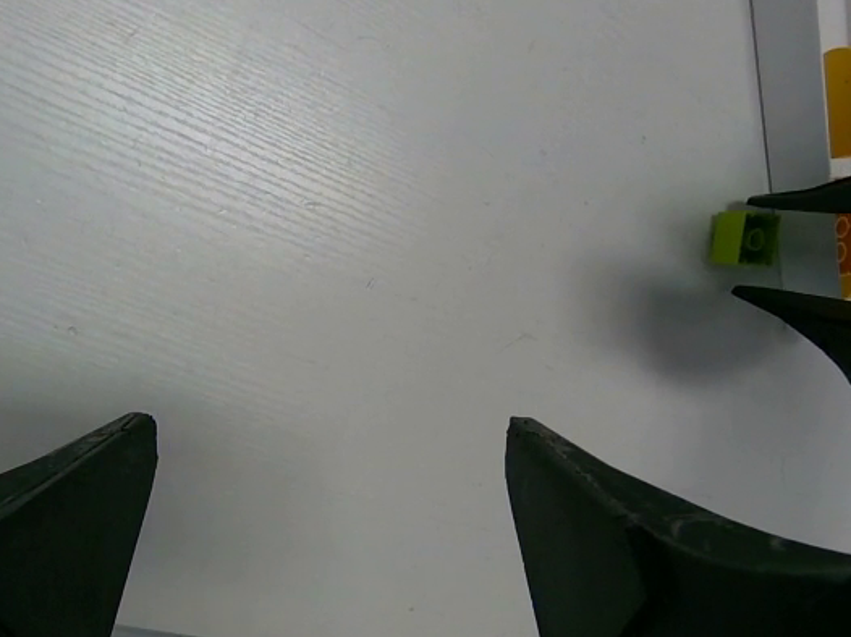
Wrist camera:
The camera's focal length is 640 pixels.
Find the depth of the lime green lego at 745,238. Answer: It's about 38 cm away.
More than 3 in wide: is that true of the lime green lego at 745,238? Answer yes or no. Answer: No
